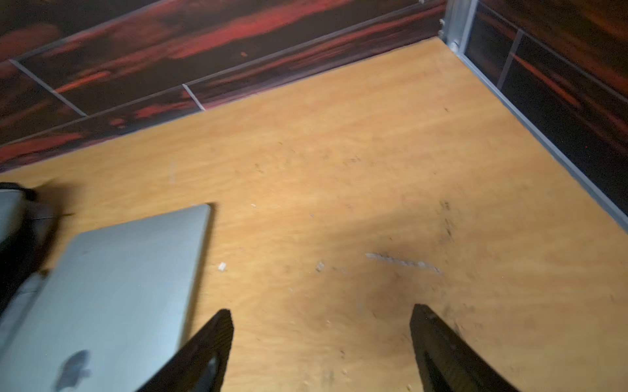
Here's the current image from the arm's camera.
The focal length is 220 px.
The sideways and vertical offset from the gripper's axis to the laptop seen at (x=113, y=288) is 0.24 m to the left and 0.12 m down.
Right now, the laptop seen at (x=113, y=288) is 0.29 m from the gripper tips.
